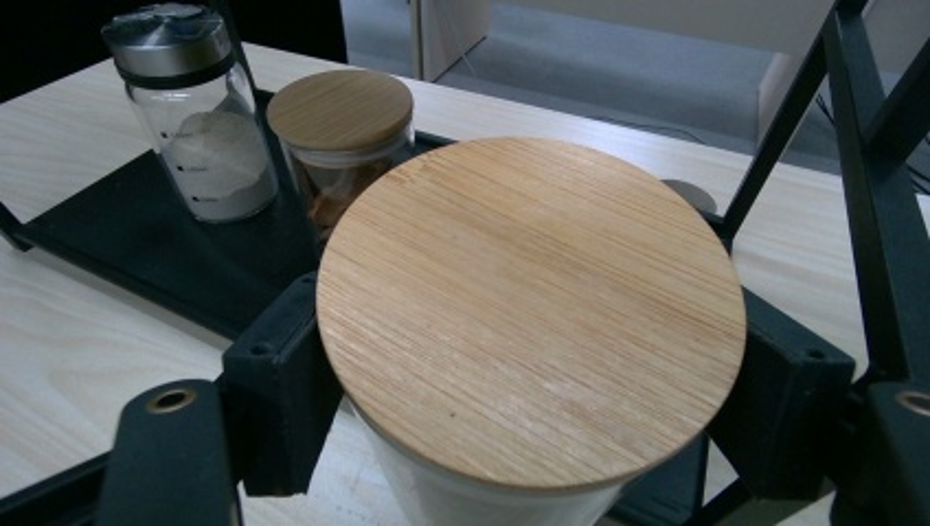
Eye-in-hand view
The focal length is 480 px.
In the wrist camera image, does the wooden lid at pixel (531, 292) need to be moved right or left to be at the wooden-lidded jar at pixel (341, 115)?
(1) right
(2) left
(2) left
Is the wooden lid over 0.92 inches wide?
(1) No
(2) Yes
(2) Yes
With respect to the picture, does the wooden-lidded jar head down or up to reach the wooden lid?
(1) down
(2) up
(1) down
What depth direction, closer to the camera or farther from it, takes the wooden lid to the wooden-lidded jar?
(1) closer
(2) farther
(2) farther
